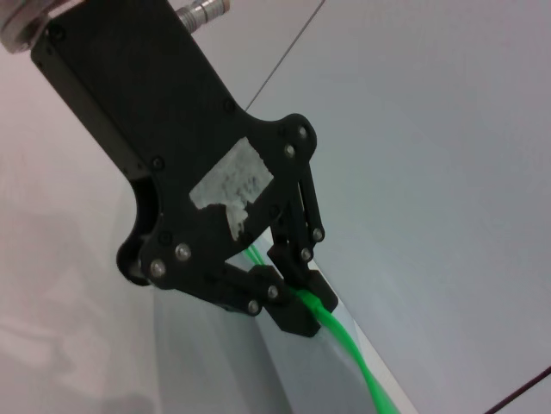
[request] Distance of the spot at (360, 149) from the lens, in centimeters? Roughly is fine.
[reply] 52 centimeters
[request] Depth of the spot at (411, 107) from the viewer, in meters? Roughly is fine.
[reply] 0.48 meters
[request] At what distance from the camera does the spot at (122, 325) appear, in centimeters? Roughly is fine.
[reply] 33 centimeters
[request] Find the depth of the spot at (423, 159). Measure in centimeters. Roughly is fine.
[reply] 47 centimeters
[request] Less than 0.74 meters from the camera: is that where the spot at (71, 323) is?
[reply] Yes
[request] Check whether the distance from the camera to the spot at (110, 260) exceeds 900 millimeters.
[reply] No
